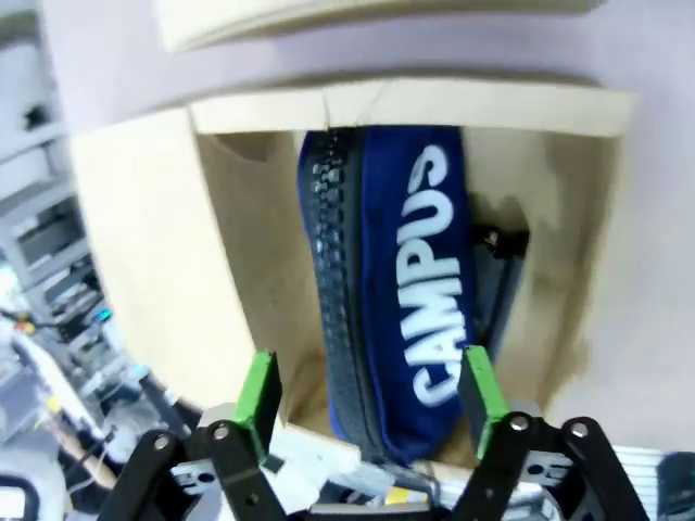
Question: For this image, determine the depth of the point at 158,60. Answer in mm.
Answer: 258 mm

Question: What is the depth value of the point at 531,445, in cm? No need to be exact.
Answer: 9 cm

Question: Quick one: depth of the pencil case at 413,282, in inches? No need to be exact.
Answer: 8 in

